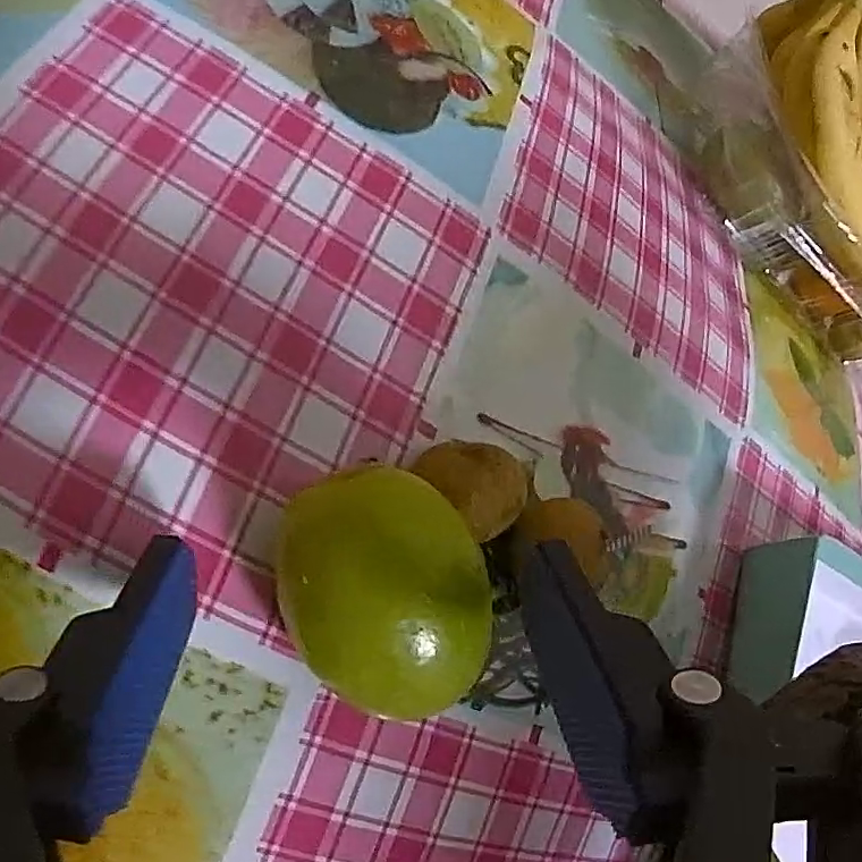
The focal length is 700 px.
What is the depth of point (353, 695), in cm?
12.0
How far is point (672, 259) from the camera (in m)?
0.236
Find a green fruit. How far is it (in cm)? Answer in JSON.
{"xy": [383, 572], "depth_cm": 11.5}
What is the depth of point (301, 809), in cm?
12.6
